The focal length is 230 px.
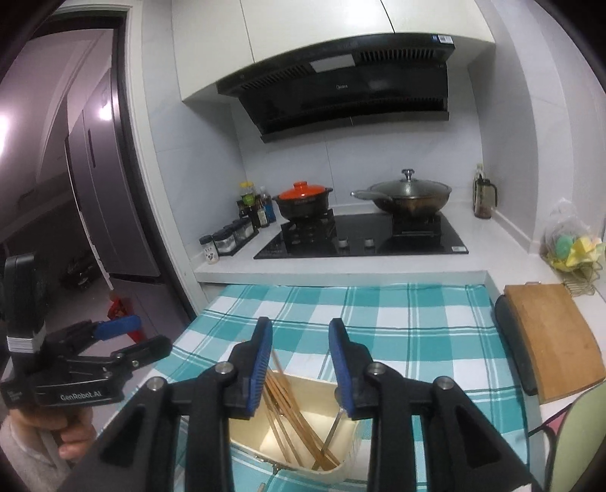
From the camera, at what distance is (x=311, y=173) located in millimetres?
1119

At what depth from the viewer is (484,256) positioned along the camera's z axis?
54.4 cm

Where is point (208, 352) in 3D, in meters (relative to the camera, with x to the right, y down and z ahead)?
(-0.235, 0.235, 0.536)

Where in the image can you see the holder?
(295, 439)

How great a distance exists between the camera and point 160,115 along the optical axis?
65.1cm

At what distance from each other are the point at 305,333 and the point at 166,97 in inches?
39.95

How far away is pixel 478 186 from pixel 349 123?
642mm

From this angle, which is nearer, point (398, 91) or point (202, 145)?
point (398, 91)

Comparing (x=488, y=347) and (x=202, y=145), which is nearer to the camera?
(x=488, y=347)

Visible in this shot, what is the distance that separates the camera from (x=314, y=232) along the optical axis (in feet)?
2.962

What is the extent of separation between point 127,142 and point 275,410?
92.3cm

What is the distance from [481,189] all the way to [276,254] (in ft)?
3.031

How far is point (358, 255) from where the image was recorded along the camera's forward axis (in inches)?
28.16

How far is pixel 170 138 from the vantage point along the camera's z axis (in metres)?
0.721

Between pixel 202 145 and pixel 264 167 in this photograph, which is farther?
pixel 264 167

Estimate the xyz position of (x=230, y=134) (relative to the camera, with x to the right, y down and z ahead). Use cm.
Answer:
(-36.6, -68.4, 107.3)

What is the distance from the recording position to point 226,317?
0.660m

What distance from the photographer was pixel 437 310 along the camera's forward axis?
495 mm
